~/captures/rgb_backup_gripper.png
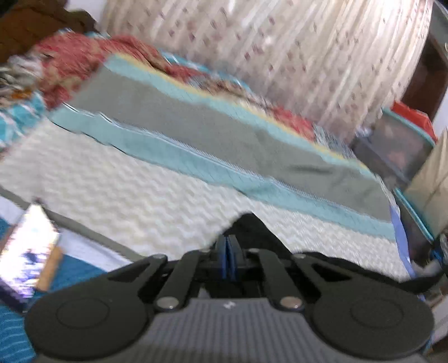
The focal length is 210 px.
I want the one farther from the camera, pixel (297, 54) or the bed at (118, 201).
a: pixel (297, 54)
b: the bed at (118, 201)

a

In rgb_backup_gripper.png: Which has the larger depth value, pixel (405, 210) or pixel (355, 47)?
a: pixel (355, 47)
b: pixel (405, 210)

a

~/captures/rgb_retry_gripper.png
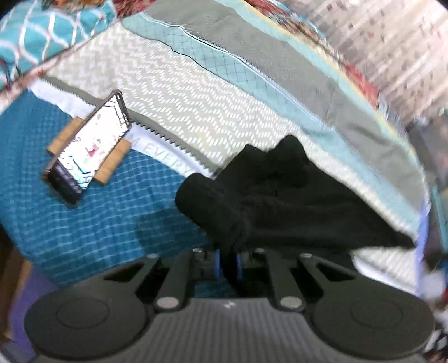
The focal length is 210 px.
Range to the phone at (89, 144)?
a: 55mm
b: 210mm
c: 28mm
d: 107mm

b

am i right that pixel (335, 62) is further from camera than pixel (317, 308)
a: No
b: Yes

b

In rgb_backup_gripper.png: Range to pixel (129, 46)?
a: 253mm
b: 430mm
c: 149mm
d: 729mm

d

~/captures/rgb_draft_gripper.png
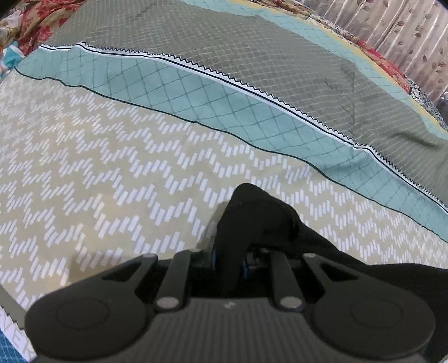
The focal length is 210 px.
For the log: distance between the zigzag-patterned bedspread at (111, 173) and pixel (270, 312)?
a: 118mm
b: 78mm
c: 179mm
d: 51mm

c

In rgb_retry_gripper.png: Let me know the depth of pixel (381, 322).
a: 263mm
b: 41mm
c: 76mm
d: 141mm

b

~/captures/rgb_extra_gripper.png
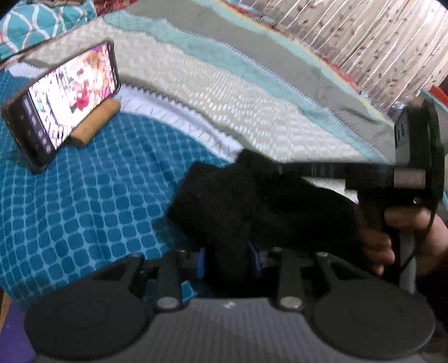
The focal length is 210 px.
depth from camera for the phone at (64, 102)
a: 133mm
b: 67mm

a

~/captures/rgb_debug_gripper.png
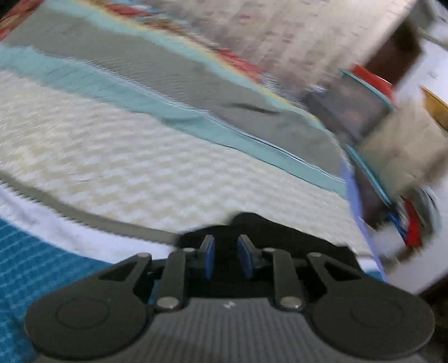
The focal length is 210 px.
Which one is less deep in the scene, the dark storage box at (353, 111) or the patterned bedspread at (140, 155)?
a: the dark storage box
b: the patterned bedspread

b

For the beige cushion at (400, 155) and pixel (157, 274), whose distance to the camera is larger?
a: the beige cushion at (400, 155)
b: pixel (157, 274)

a

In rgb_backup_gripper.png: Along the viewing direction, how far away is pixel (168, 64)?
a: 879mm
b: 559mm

a

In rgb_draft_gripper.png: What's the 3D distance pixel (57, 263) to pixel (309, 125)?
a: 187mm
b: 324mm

b

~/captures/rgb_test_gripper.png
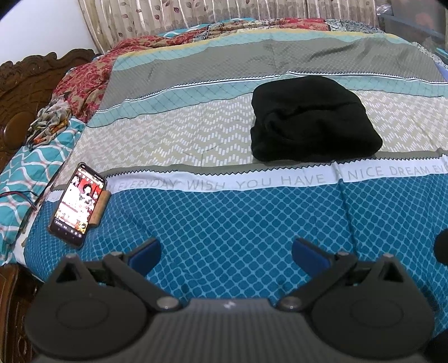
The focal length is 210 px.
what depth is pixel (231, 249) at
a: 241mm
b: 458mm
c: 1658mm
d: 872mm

a

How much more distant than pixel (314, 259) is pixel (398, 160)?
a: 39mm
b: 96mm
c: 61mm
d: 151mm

d

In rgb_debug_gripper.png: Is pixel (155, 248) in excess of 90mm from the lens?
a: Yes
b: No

a

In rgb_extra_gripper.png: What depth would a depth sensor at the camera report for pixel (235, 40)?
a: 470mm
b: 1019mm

a

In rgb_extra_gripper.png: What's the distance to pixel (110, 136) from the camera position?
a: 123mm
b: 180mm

b

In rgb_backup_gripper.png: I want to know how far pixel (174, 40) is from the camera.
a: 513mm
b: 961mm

b

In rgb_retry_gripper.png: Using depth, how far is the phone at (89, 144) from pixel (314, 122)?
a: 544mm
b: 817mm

a

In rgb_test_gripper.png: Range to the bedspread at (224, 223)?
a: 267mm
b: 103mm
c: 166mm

a

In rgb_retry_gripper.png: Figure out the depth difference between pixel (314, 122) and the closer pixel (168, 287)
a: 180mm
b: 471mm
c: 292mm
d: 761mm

b

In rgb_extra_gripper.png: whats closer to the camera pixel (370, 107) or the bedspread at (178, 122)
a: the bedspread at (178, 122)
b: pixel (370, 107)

a

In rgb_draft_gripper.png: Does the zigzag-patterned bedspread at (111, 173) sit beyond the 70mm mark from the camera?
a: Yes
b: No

a

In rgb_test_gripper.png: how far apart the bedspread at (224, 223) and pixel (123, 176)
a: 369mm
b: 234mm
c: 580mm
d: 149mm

b

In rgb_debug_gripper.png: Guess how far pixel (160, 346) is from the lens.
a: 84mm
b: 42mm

b

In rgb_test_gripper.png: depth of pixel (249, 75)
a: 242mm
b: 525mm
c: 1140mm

b

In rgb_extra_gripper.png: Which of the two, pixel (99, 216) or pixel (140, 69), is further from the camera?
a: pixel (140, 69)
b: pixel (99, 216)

a

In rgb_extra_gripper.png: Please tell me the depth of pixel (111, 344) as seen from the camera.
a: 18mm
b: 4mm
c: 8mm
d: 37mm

d

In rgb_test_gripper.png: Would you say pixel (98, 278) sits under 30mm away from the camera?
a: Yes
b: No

b

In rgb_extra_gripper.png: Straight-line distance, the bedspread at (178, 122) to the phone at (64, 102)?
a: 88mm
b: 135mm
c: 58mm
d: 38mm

b

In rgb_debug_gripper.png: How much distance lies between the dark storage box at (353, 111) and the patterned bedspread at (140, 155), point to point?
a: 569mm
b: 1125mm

b

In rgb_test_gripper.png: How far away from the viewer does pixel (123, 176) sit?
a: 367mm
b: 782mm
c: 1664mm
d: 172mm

a

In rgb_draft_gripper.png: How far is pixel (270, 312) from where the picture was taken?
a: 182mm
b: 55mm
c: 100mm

b

